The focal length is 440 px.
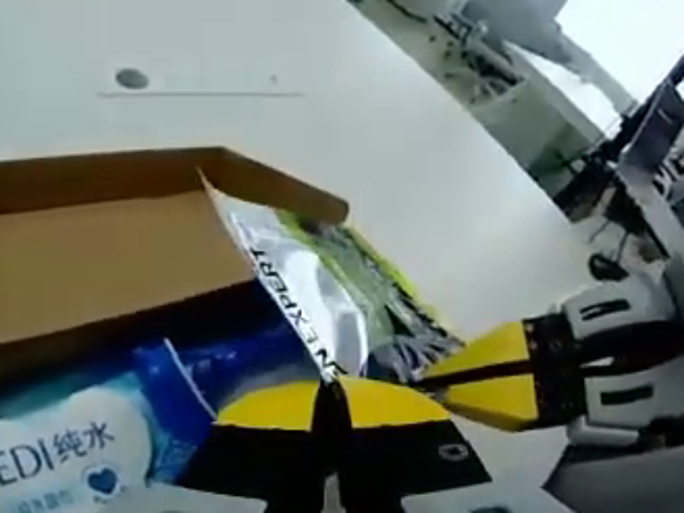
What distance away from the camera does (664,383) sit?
14.8 cm

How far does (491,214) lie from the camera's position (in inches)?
25.10

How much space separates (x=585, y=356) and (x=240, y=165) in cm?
29.5

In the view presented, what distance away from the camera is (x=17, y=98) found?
1.092ft

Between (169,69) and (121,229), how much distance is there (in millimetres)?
298

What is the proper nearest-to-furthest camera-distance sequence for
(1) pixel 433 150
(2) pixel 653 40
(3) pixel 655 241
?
(1) pixel 433 150 < (3) pixel 655 241 < (2) pixel 653 40

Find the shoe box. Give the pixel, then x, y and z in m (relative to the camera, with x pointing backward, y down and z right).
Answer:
(9,262), at (-0.210, 0.013, -0.199)

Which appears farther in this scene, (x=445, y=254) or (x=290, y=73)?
(x=290, y=73)

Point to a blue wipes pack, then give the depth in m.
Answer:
[61,460], 0.176 m

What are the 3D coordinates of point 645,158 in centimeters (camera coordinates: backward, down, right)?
(-87.6, -20.8, 75.0)

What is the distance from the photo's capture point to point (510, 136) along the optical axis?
9.164ft

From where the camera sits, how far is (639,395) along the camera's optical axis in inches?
5.88

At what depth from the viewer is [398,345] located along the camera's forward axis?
0.182m

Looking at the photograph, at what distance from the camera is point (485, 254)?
56.2cm

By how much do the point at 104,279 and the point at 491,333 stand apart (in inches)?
7.99

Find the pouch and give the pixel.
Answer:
(314, 293)

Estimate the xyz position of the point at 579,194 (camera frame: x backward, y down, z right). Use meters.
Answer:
(-1.077, -0.150, 0.653)

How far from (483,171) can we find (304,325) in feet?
2.189

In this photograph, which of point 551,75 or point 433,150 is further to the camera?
point 551,75

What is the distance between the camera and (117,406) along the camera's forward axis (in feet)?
0.671
